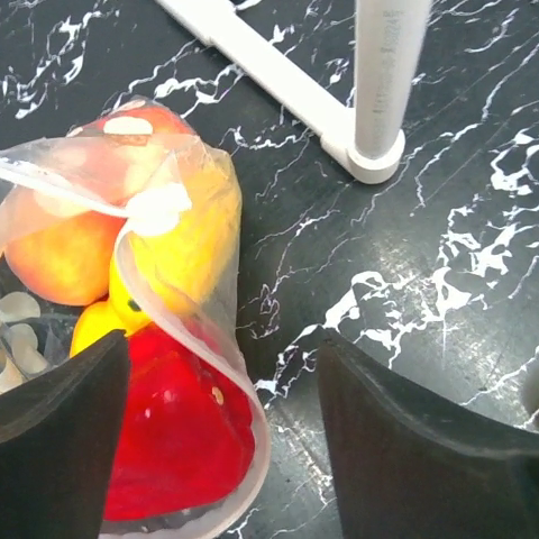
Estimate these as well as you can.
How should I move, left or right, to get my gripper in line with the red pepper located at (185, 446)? left
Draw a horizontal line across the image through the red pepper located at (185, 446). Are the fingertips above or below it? above
